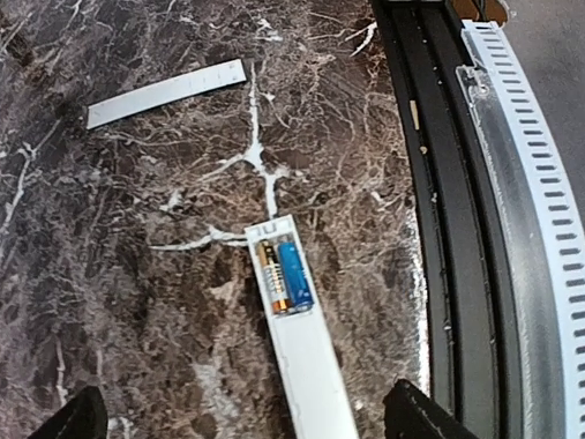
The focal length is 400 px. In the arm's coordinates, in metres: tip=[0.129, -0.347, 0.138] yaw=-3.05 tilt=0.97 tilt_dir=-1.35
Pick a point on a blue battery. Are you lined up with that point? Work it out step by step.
Blue battery: at (300, 295)
Going straight down, the gripper lands at: (285, 409)
Gap right in the picture: about 0.010 m
Gap up in the picture: about 0.059 m
Picture right, in the arm's axes = (cos(yaw), sin(yaw)) = (cos(-3.05), sin(-3.05)) = (-0.996, -0.091)
Picture up, in the arm's axes = (-sin(yaw), cos(yaw)) = (0.091, -0.996)
Move = gap right * picture right + gap up * picture up = 0.010 * (-0.996, -0.091) + 0.059 * (0.091, -0.996) = (-0.005, -0.060) m
New position = tip + move = (0.129, -0.347) + (-0.005, -0.060) = (0.124, -0.407) m
Distance to move = sqrt((-0.005)^2 + (-0.060)^2) = 0.060 m
Lined up (within 0.02 m)? 0.060 >= 0.02, so no
